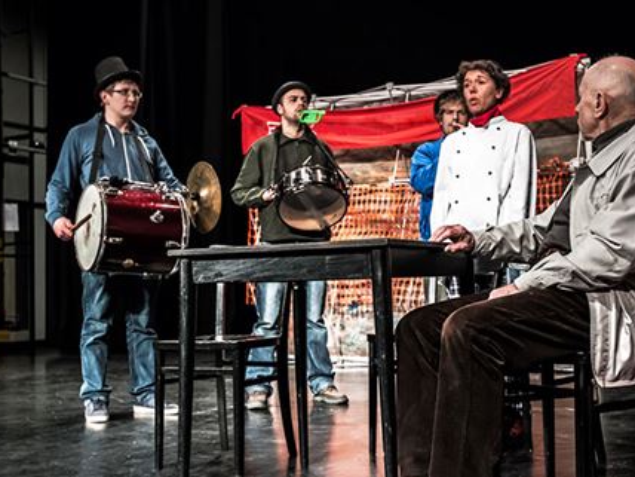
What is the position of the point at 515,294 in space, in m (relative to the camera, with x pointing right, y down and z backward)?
(0.50, 0.14, -2.30)

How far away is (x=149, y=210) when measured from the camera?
162 inches

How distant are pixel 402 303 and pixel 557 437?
10.6 feet

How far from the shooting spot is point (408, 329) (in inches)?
103

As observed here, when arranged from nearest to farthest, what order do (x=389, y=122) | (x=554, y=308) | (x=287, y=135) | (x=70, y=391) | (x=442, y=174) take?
(x=554, y=308) → (x=442, y=174) → (x=287, y=135) → (x=70, y=391) → (x=389, y=122)

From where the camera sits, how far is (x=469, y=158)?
12.7 ft

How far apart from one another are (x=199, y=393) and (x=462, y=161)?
2366 mm

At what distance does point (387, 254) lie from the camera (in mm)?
2488

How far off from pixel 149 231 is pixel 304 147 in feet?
3.39

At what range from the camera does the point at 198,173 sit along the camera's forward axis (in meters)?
4.38

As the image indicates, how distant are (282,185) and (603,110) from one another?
154 cm

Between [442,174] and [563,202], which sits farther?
[442,174]

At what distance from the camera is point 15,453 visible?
3553 mm

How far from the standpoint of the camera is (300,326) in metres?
3.33

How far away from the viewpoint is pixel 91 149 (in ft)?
14.6

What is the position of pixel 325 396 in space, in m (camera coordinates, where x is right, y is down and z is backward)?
(0.04, 0.82, -4.78)

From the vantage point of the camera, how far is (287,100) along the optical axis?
4.71 m

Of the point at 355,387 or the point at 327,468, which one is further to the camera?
the point at 355,387

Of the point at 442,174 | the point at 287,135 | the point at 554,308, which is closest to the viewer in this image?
the point at 554,308

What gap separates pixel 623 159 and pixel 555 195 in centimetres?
418

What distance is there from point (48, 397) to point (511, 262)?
11.3ft

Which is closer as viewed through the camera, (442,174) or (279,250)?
(279,250)

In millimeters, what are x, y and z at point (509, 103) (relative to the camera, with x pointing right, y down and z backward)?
(1282, -902, -6041)
